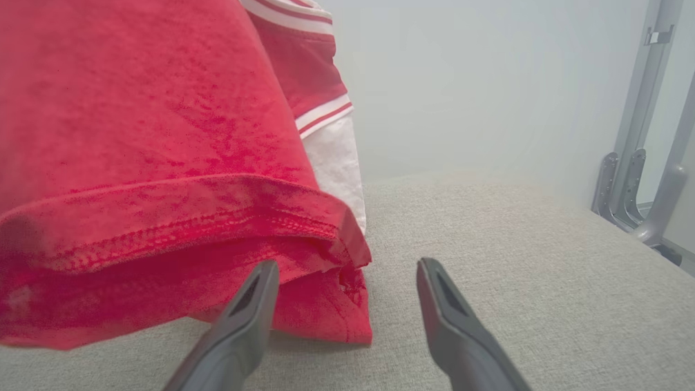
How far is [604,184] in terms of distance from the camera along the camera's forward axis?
82.3cm

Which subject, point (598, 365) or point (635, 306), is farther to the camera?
point (635, 306)

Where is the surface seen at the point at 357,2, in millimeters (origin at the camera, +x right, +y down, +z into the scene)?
(18, -354, 678)

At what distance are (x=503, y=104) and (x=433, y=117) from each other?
14.8 centimetres

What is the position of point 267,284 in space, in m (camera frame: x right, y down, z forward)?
(-0.022, 0.024, 0.090)

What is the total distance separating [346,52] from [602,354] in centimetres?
65.1

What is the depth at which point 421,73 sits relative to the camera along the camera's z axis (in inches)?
28.69

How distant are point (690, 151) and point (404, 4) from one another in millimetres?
599

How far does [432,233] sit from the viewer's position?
0.333 meters

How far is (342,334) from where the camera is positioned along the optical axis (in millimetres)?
202

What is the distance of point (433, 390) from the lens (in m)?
0.185

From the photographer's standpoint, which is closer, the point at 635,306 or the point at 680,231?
the point at 635,306

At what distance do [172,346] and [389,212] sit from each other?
250 millimetres

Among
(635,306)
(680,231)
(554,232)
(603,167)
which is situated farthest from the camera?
(603,167)

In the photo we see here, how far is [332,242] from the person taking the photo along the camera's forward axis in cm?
14.9

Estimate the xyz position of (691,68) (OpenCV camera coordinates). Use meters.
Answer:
(0.663, -0.247, 0.669)

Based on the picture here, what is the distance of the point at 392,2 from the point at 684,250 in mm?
759

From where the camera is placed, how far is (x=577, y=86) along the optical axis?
0.743 m

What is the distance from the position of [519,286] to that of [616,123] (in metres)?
0.732

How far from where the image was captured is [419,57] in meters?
0.718

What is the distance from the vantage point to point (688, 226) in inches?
25.54

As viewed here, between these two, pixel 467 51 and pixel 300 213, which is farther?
pixel 467 51

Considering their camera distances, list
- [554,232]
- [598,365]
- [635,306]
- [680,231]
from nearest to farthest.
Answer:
[598,365] → [635,306] → [554,232] → [680,231]
